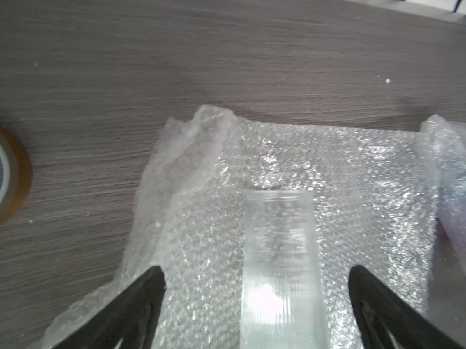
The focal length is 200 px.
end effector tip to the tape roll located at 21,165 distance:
7.7 in.
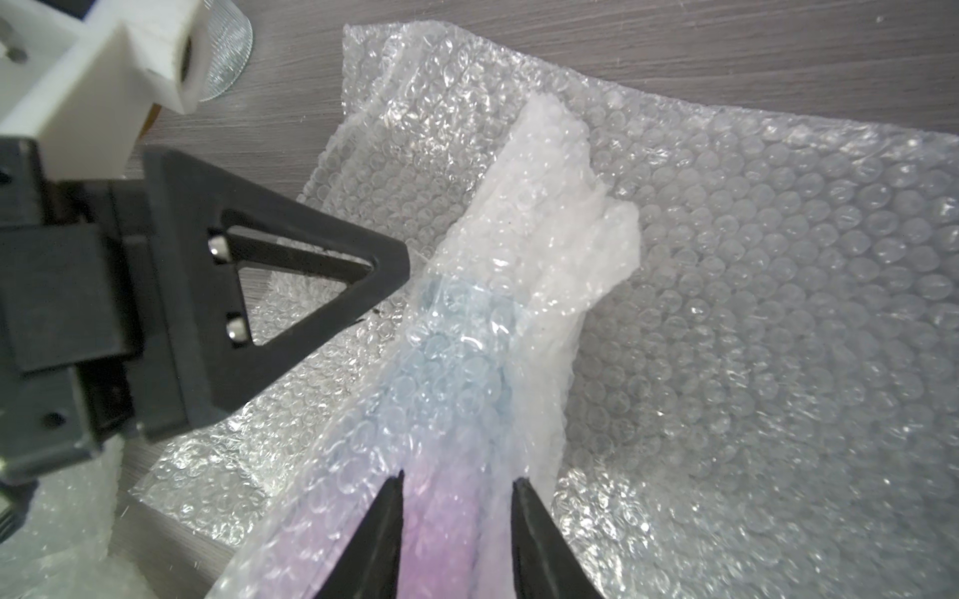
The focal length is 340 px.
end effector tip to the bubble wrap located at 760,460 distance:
4.9 in.
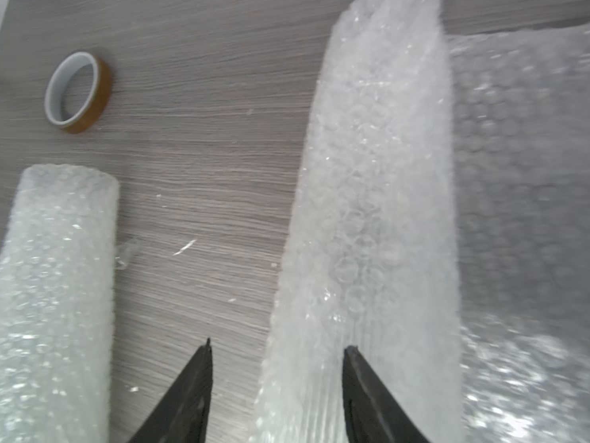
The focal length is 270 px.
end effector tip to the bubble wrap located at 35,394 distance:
7.4 in.
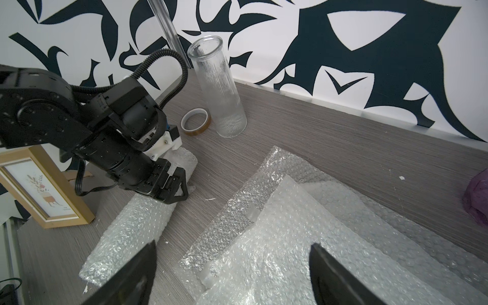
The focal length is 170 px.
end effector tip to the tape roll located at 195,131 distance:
16.4 in.
